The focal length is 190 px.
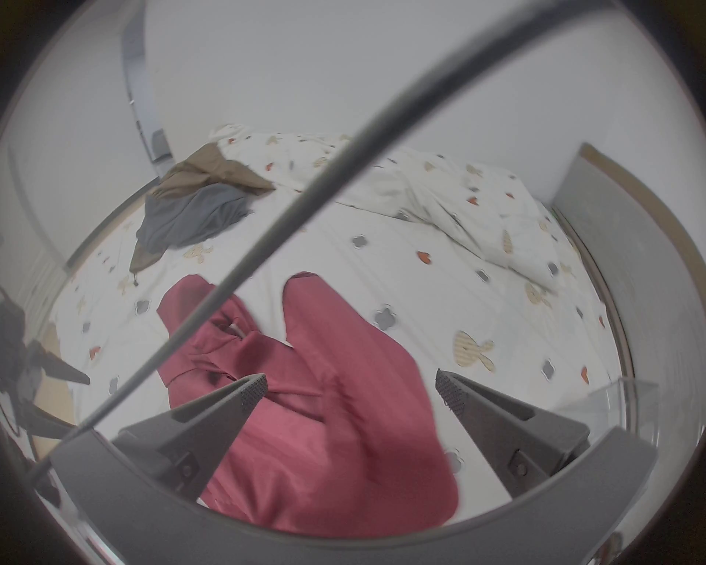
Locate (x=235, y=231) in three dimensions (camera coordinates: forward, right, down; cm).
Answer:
(43.4, -30.2, -13.2)

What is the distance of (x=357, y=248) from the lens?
1.318 feet

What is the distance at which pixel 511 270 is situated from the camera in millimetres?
385

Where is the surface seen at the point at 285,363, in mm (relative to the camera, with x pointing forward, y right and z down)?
(223, -86, 103)

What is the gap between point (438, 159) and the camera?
65.0cm

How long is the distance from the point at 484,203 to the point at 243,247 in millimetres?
658

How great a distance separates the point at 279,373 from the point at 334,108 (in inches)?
42.59

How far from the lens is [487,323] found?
300 mm

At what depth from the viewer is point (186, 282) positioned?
225 mm

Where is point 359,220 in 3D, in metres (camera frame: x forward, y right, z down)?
(0.469, 0.017, -0.156)

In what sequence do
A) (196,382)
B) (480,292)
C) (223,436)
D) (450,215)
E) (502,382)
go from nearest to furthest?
(223,436) < (196,382) < (502,382) < (480,292) < (450,215)

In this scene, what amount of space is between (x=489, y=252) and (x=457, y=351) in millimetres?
256

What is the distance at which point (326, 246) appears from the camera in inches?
15.87

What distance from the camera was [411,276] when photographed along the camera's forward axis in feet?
1.178

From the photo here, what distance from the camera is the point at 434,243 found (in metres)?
0.423

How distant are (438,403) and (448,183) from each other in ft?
1.979

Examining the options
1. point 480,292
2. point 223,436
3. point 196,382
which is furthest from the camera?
point 480,292

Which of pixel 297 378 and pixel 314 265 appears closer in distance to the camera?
pixel 297 378

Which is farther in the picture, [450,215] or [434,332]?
[450,215]

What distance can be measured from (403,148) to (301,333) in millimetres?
832

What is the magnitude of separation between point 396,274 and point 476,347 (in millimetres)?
194

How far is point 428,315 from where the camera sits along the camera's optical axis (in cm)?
31.0

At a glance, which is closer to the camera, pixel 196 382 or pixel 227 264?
pixel 196 382
